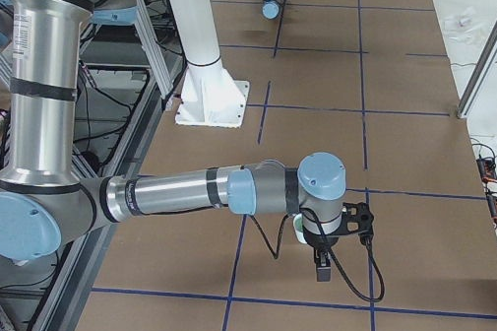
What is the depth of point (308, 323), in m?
0.984
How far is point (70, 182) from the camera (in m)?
0.605
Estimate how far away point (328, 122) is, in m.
1.424
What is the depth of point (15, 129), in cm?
56.4
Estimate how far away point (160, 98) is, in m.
1.468
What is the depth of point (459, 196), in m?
1.223
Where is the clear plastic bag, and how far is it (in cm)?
(464, 28), 194.8 cm
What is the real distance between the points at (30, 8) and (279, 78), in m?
1.123
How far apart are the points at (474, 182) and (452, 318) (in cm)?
50.2
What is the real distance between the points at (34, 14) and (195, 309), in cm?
75.5
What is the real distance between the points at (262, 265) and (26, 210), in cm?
63.5
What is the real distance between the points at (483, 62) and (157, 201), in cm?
114.4
